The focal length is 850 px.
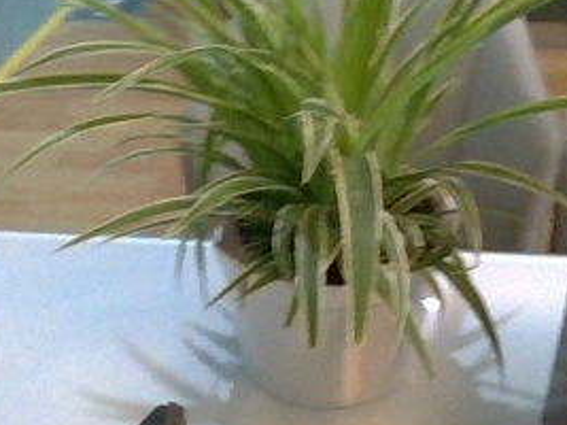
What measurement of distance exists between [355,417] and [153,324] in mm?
200

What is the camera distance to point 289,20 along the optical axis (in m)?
0.514

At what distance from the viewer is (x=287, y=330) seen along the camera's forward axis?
574mm

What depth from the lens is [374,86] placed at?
21.78 inches

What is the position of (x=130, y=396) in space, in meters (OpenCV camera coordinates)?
(-0.116, 0.140, 0.642)

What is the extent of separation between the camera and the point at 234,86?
0.527 m

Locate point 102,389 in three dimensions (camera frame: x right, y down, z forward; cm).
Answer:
(-13.9, 13.7, 65.0)

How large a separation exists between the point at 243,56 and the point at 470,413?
1.022 feet

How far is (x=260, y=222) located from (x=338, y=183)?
0.613 ft

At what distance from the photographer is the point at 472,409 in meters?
0.625

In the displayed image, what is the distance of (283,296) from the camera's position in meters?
0.549

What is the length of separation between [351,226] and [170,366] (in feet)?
1.076

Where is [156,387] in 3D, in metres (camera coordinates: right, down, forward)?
(-0.098, 0.136, 0.651)

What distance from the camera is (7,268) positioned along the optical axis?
793 millimetres

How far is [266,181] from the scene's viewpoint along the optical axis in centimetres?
52.9

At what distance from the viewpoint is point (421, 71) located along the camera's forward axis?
0.522 metres
